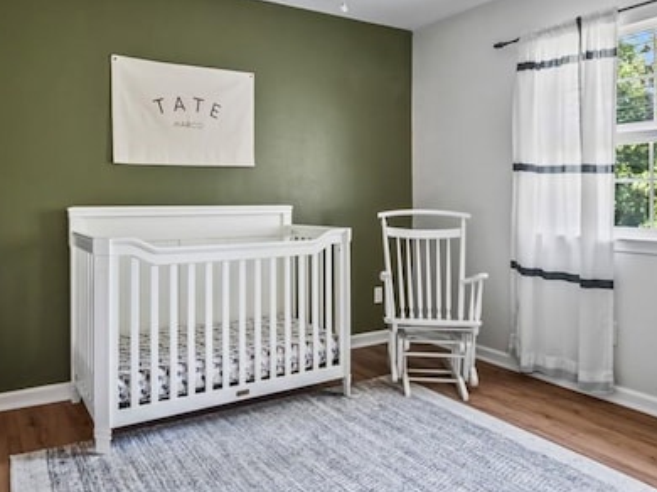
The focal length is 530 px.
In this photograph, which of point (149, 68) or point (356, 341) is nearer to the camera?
point (149, 68)

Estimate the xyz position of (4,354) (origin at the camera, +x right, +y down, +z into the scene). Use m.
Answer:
(-1.72, 0.57, 2.73)

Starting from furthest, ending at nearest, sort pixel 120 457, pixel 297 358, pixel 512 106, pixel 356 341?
pixel 356 341 → pixel 512 106 → pixel 297 358 → pixel 120 457

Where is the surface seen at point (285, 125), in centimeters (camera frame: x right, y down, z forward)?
(-31, -85, 364)

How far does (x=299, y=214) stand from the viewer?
3.76 meters

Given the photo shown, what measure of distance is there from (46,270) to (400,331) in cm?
203

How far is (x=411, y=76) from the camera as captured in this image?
13.9ft

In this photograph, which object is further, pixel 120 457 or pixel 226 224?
pixel 226 224

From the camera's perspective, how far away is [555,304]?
10.7 feet

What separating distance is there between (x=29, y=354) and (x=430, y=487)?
2.14 metres

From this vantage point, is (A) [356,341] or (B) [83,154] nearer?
(B) [83,154]

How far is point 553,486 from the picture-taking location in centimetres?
218

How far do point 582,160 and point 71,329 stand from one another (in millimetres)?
2977

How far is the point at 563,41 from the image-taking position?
310 cm

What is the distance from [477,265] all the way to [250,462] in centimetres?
223

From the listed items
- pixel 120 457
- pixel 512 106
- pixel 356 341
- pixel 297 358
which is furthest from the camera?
pixel 356 341

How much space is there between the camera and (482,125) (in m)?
3.72

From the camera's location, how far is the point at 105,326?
7.42 feet

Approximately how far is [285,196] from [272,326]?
1190mm

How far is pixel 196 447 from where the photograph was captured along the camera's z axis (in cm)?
240

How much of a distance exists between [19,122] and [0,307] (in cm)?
99

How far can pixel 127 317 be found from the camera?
2991 mm

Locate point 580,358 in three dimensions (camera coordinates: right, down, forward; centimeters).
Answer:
(138, 61, 310)
